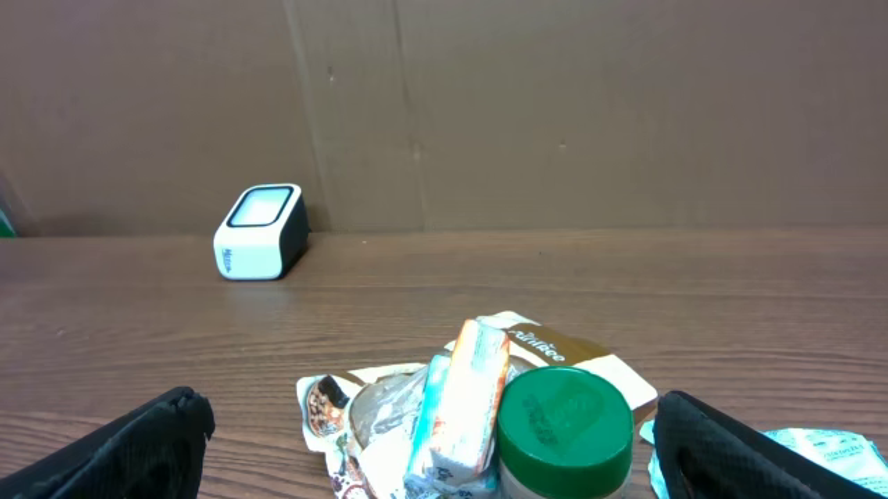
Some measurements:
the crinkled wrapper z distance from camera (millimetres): 301
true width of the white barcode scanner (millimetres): 119
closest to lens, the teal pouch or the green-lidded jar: green-lidded jar
